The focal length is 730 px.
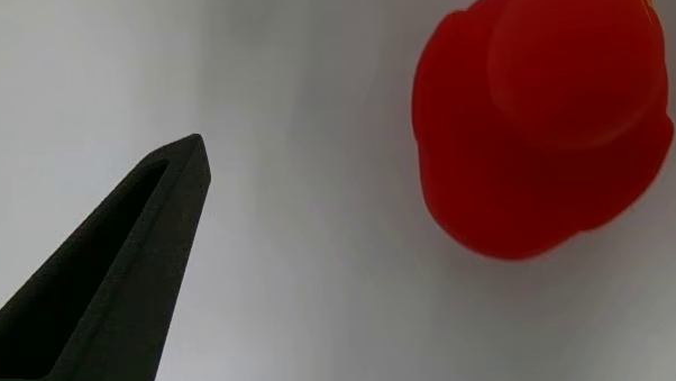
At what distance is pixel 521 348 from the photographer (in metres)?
0.17

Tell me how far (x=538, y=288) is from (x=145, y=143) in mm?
101

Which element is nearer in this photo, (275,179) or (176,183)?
(176,183)

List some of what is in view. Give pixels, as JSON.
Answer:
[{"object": "small glossy red duck", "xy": [544, 117]}]

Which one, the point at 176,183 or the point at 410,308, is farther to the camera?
the point at 410,308

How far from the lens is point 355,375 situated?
0.18 meters

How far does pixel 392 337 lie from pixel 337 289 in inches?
0.69

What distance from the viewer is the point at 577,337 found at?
16.6cm

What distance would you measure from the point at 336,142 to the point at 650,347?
89mm

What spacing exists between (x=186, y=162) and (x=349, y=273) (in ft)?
0.21

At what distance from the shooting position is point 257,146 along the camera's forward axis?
17.9 cm

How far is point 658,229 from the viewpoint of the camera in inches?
6.40

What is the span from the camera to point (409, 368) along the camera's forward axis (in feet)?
0.57

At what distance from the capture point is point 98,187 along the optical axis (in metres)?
0.19

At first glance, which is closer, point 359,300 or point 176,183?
point 176,183

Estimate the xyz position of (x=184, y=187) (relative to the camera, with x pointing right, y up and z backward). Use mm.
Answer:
(-24, 1, -120)

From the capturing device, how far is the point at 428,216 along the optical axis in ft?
0.56

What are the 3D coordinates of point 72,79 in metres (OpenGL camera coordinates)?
(-0.065, 0.027, -0.186)
